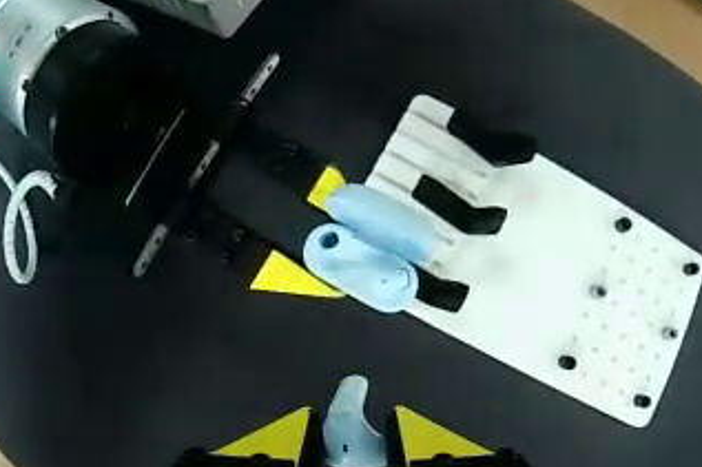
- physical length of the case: 51 millimeters
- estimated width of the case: 22 millimeters
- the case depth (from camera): 187 millimeters
